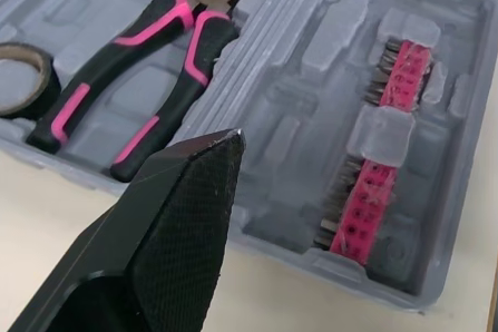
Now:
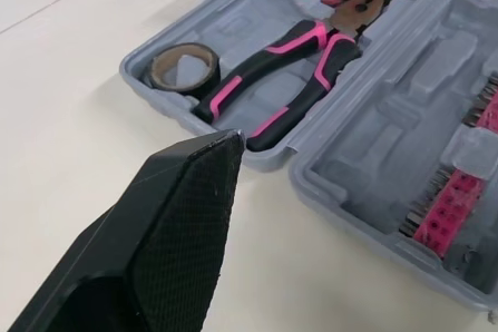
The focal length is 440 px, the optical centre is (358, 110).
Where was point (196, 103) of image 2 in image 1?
[31, 127]
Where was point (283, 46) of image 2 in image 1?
[138, 34]
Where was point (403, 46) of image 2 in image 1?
[287, 17]
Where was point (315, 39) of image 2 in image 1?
[179, 20]
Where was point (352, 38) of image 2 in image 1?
[225, 14]
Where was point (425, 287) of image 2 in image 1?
[350, 297]
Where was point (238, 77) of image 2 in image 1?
[85, 85]
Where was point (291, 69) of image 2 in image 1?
[154, 61]
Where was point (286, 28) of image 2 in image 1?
[139, 9]
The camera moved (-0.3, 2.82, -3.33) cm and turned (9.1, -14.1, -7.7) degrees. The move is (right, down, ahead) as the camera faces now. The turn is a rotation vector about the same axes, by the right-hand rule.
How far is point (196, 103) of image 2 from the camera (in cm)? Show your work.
Match in image 1: (31, 127)
Lens distortion: too large to triangulate
Estimated depth ≈ 25.4 cm
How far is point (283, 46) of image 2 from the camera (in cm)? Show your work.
Match in image 1: (138, 34)
Lens distortion: small
Without the rotation = (138, 34) rotated by (-9.1, 14.1, 7.7) degrees = (269, 89)
Parallax in y = 89 - 46 = 43 px
Pixels from centre = 89 - 110 = -21 px
Depth = (focal length × move down - pixels from centre × move ahead) / parallax = (440 × 2.82 - (-21) × (-3.33)) / 43 = (1240.8 - 69.93) / 43 = 1170.87 / 43 = 27.2 cm
